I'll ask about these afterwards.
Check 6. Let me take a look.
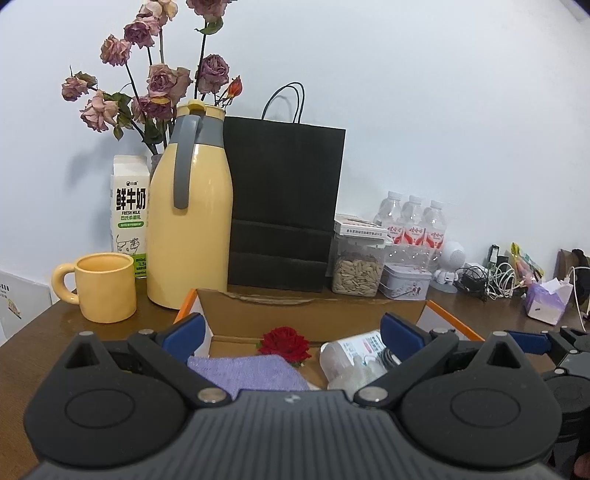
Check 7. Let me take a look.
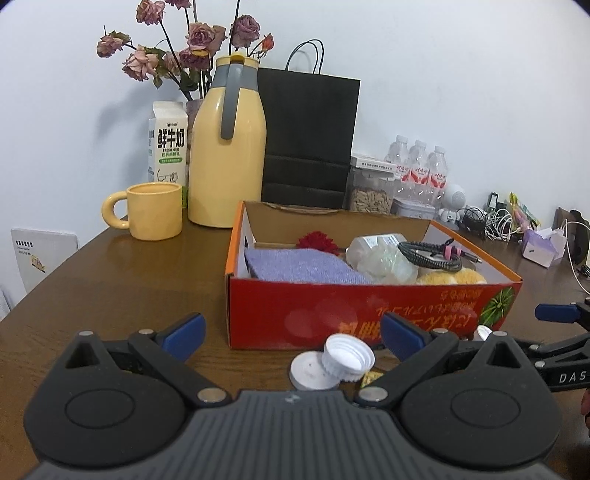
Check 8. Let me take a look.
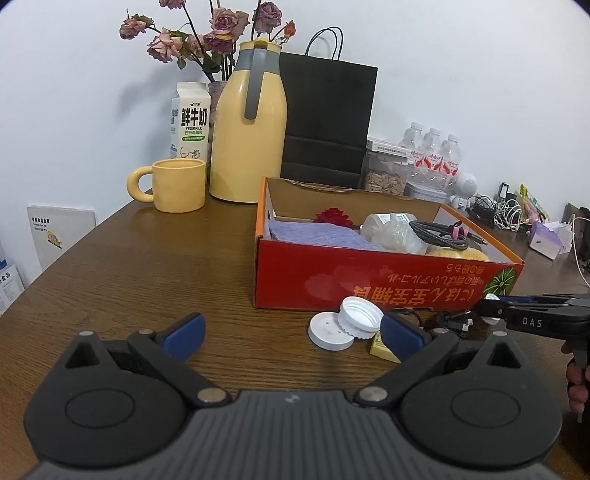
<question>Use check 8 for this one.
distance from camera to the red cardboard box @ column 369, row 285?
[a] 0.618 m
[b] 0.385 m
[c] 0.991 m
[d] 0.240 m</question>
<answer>d</answer>
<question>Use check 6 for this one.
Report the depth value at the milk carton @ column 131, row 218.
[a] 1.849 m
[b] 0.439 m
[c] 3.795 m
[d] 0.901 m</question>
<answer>b</answer>
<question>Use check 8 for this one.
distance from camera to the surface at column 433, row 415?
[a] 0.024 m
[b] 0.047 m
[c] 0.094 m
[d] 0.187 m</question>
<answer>b</answer>
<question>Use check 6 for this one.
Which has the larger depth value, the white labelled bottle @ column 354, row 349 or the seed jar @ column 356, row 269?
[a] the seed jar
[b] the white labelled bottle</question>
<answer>a</answer>
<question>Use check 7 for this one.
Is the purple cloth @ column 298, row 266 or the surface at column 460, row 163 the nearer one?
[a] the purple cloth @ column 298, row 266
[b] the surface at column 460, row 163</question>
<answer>a</answer>
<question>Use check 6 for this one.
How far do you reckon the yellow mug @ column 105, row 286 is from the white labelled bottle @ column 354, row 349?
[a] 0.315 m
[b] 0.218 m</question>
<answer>a</answer>
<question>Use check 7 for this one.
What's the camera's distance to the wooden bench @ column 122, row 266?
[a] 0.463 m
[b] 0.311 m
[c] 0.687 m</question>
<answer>b</answer>
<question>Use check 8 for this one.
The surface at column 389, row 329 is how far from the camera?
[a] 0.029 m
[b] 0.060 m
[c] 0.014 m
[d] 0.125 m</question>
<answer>d</answer>
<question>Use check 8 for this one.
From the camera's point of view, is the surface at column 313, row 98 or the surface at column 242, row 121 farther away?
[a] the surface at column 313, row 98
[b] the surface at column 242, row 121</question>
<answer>a</answer>
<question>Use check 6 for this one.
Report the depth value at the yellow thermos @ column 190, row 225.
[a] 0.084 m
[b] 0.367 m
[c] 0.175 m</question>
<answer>b</answer>
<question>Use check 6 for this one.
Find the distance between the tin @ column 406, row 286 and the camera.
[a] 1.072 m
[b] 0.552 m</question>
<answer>b</answer>
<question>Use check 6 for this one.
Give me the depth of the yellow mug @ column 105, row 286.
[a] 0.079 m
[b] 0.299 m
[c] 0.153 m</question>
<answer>b</answer>
